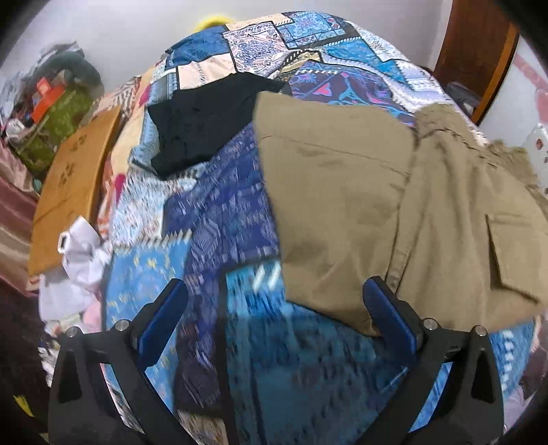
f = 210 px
Q: Does the camera see the bed at x=212, y=212 at a greater distance than the spot at pixel x=230, y=119? If it isn't there, say null.
A: No.
Q: Can you see the pants?
A: Yes.
Q: Need to know the nearer one: the spot at pixel x=221, y=167 or the black garment. Answer in a sentence. If it isn't there, say null.
A: When the spot at pixel x=221, y=167 and the black garment are compared by distance to the camera, the closer is the spot at pixel x=221, y=167.
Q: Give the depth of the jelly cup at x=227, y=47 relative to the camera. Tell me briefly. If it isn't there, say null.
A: null
